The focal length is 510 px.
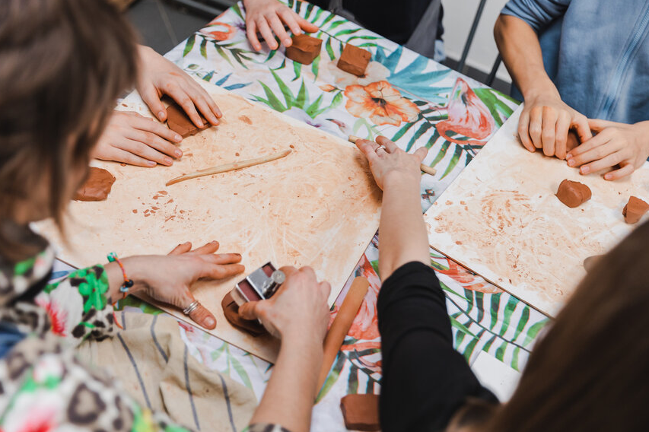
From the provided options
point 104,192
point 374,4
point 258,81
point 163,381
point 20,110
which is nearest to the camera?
point 20,110

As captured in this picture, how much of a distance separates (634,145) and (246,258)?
0.97 metres

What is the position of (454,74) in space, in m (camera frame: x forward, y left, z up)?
(1.38, -0.35, 0.38)

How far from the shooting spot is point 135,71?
23.4 inches

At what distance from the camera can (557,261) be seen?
40.7 inches

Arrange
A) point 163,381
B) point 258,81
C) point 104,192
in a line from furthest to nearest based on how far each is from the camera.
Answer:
1. point 258,81
2. point 104,192
3. point 163,381

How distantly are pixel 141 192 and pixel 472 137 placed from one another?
0.78 m

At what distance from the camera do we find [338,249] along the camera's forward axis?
39.5 inches

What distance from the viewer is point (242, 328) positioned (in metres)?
0.88

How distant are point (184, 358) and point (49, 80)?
475mm

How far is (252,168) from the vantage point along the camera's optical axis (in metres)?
1.09

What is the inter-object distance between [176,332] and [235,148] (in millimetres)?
439

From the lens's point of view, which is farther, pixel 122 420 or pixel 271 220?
pixel 271 220

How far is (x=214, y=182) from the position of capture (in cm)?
105

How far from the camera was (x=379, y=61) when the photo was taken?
53.8 inches

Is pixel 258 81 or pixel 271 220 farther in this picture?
pixel 258 81

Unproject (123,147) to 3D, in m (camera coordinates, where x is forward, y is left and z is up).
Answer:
(1.04, 0.41, 0.14)

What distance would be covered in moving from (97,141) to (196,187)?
44 cm

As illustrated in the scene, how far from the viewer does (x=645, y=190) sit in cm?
118

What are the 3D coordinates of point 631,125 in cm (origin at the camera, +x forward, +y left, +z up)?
(129, -78, 23)

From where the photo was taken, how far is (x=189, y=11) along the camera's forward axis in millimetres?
2651

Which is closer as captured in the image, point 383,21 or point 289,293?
point 289,293

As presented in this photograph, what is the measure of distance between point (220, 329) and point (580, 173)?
0.89 metres
